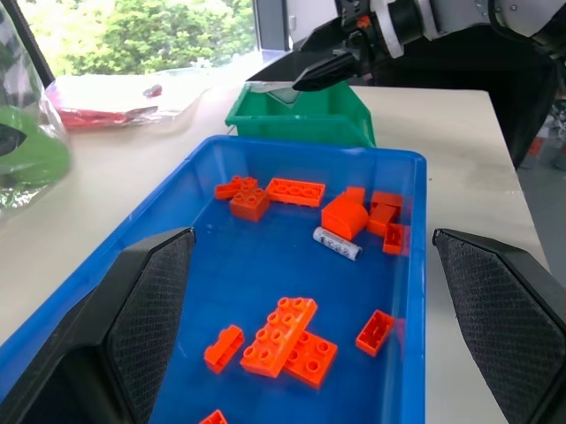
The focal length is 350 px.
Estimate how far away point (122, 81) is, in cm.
64.9
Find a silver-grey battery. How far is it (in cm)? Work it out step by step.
Pixel: (325, 238)
Opposite edges: (314, 232), (358, 254)
Size in the image = √((358 − 314)² + (254 − 232)²) = 49 px
Real size ≈ 4.4 cm
Depth = focal length × real size ÷ size in the image = 350 × 4.4 ÷ 49 = 31.4 cm
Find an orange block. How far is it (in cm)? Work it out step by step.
Pixel: (263, 358)
Opposite edges: (255, 373), (299, 297)
Size in the image = √((299 − 255)² + (373 − 297)²) = 88 px
Real size ≈ 5.9 cm
Depth = focal length × real size ÷ size in the image = 350 × 5.9 ÷ 88 = 23.5 cm
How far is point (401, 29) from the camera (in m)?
0.308
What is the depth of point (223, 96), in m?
0.644
